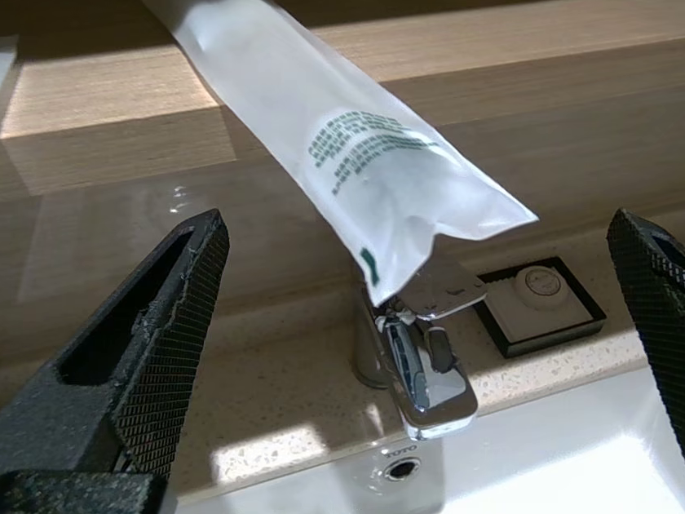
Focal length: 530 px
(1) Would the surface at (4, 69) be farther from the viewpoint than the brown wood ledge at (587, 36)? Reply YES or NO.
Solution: NO.
